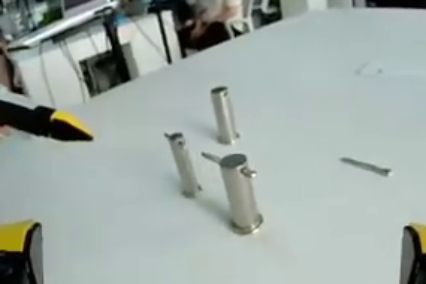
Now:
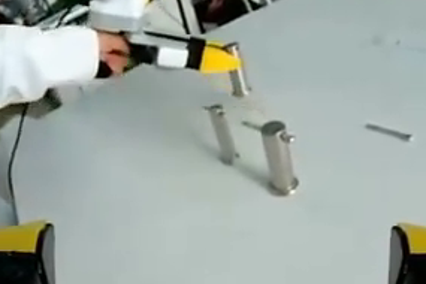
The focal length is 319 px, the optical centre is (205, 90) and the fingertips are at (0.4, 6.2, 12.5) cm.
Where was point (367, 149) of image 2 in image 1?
[341, 185]
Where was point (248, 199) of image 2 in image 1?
[210, 236]
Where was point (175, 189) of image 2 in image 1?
[130, 222]
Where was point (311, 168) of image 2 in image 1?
[278, 205]
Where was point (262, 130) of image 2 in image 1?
[221, 164]
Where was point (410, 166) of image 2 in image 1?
[388, 199]
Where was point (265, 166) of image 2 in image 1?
[226, 202]
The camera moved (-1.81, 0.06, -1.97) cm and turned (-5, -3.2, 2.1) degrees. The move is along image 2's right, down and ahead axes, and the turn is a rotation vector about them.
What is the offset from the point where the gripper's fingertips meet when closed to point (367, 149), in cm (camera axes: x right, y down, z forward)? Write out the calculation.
In image 1: (341, 185)
Lens distortion: too large to triangulate
Estimated depth ≈ 26.9 cm
Right of the camera ≈ 15.2 cm
Down from the camera ≈ 5.6 cm
From the fingertips = (right, down, depth) - fingertips = (15.2, 5.6, 26.9) - (0.4, 6.2, 12.5) = (14.8, -0.6, 14.4) cm
Would closing now pinch that exact spot? no
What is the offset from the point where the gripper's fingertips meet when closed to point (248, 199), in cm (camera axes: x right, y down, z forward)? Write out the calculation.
In image 1: (210, 236)
Lens distortion: too large to triangulate
Estimated depth ≈ 26.1 cm
Right of the camera ≈ 3.7 cm
Down from the camera ≈ 9.4 cm
From the fingertips = (right, down, depth) - fingertips = (3.7, 9.4, 26.1) - (0.4, 6.2, 12.5) = (3.3, 3.2, 13.6) cm
Would closing now pinch that exact spot? no
